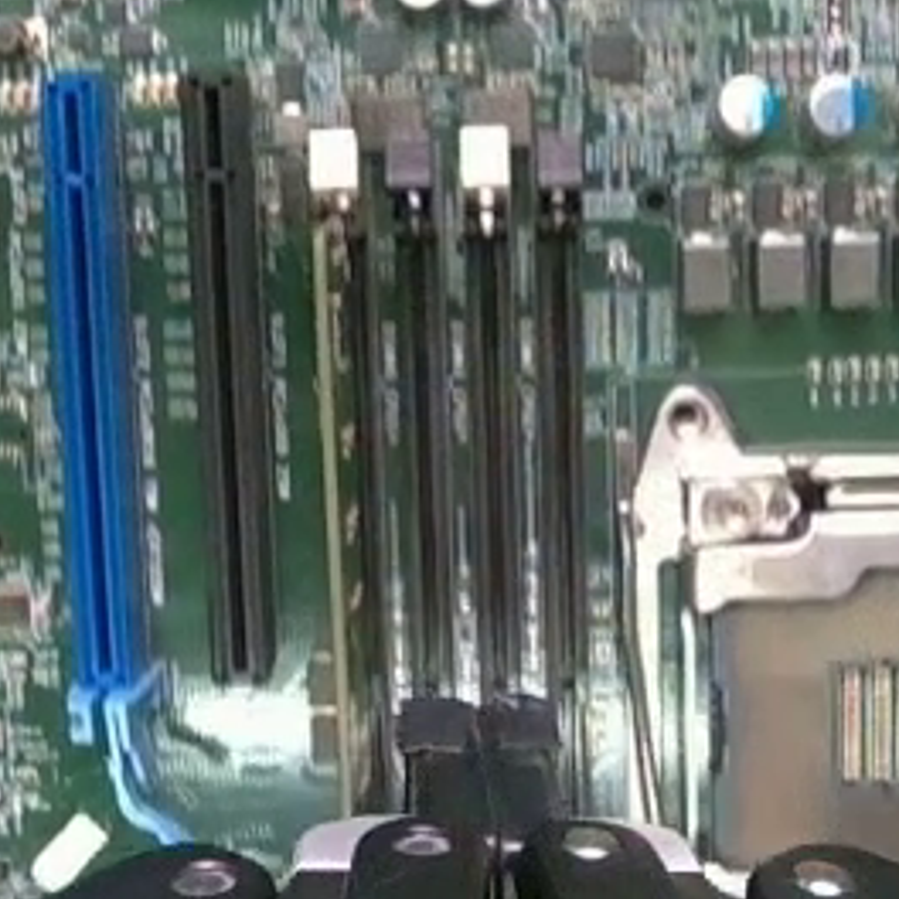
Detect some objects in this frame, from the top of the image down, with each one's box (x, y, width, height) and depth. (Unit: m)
black memory slot: [180, 72, 99, 609], 0.197 m
cylindrical capacitor: [712, 72, 68, 78], 0.188 m
blue expansion slot: [41, 75, 109, 671], 0.192 m

